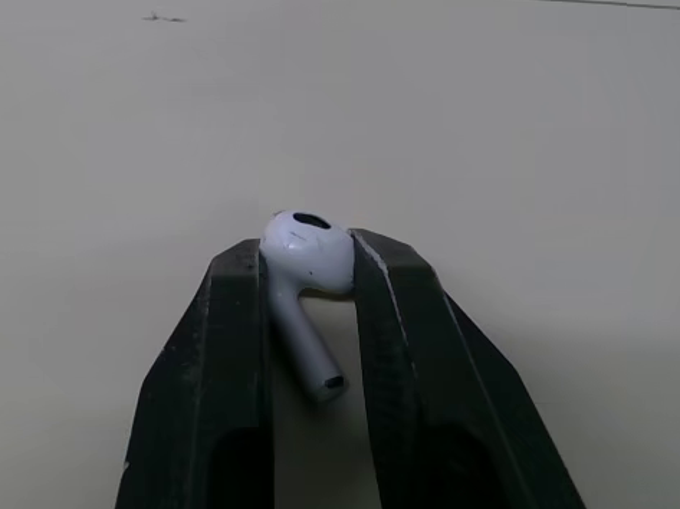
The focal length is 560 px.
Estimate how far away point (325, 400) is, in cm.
8.1
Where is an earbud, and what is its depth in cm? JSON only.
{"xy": [308, 253], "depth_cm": 9.4}
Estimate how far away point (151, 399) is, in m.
0.064
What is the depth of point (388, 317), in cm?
7.4
